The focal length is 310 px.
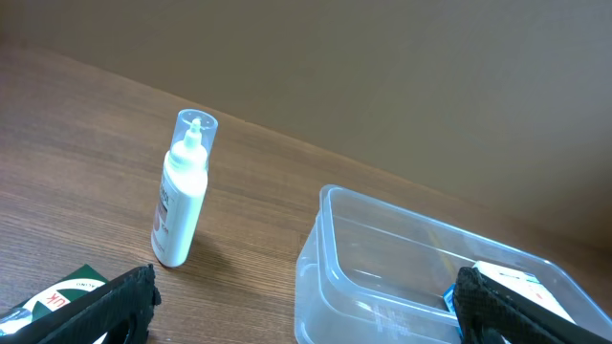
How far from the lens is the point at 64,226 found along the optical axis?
0.271 metres

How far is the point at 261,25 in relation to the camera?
51.3 centimetres

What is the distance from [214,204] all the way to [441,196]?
0.518 m

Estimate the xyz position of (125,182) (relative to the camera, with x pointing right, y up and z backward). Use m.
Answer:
(-0.203, -0.010, -0.346)

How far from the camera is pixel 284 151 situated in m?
0.565

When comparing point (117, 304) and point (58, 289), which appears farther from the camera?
point (58, 289)

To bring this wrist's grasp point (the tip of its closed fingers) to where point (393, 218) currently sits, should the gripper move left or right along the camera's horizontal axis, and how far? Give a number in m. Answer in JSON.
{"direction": "right", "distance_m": 0.092}

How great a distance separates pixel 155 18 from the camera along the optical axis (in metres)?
0.505

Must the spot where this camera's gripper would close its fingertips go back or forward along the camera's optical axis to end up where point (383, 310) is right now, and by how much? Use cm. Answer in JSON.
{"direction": "forward", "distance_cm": 12.5}

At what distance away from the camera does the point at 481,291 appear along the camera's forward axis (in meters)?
0.081

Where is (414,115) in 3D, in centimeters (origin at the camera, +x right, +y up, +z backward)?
(20.9, 11.2, -60.4)

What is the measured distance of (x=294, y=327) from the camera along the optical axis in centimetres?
28.0

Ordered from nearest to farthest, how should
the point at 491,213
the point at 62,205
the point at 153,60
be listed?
the point at 62,205 → the point at 153,60 → the point at 491,213

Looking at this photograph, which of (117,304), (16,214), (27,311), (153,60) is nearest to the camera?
(117,304)

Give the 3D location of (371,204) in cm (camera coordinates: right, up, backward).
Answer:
(6.5, -3.3, -31.5)

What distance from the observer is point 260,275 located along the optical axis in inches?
12.32

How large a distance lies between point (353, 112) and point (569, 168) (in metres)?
0.510

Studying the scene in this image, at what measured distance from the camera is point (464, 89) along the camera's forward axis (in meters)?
0.579

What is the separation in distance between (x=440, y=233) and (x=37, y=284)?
0.363m

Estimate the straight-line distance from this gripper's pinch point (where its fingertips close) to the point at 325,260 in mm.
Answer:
136

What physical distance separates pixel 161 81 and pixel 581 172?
0.902 m

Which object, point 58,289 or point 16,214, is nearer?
point 58,289

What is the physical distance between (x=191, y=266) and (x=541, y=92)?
673 mm

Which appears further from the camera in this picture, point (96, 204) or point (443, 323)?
point (96, 204)

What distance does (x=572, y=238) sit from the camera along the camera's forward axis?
789 mm

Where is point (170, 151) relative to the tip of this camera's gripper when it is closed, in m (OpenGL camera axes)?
(-0.106, 0.050, -0.146)

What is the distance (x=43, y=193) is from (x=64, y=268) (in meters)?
0.095
